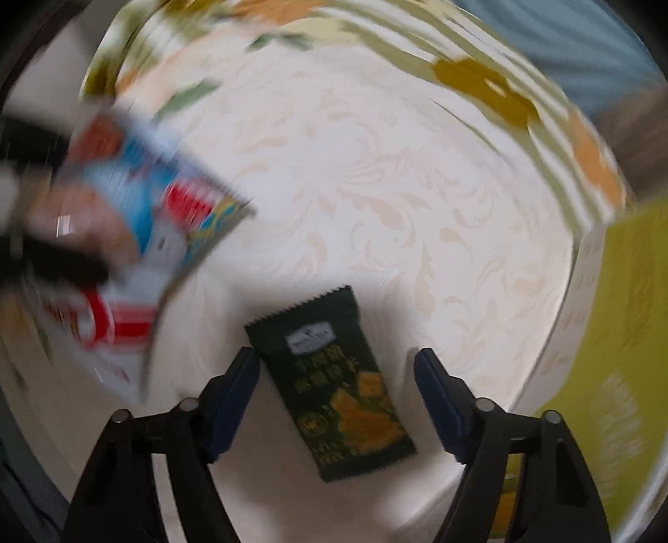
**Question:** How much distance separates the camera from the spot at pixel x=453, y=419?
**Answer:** Estimated at 6.6 cm.

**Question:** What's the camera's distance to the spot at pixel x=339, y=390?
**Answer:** The depth is 9.3 cm.

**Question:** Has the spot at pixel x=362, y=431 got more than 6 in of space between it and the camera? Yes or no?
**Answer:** no

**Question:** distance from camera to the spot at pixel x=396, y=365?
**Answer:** Estimated at 10.8 cm.

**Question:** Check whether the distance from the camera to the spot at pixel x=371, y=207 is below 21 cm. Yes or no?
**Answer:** yes

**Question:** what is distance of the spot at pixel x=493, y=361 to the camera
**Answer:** Around 11.1 cm.

